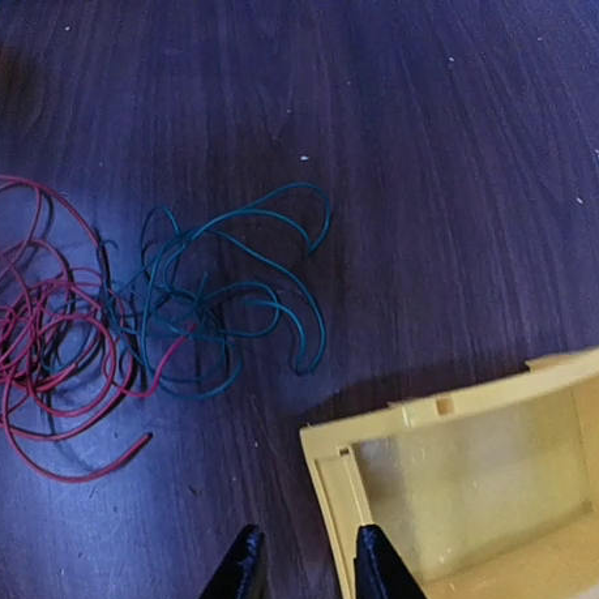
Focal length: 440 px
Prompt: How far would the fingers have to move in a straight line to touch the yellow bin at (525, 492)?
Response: roughly 19.5 cm

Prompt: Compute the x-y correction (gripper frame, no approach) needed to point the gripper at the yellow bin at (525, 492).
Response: 13.0 cm right, then 10.3 cm down

